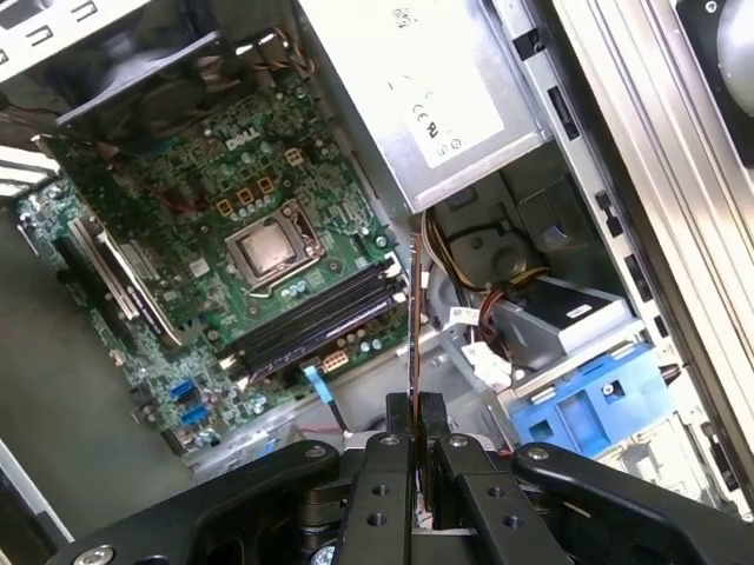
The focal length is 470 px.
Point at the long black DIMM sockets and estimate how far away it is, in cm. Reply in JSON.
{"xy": [316, 324], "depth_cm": 37.6}
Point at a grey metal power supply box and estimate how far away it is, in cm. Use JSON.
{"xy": [442, 101], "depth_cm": 22.8}
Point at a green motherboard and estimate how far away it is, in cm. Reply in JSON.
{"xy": [200, 200], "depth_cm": 36.3}
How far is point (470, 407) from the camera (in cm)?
35.6
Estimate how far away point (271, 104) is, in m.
0.359
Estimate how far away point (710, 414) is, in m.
0.250
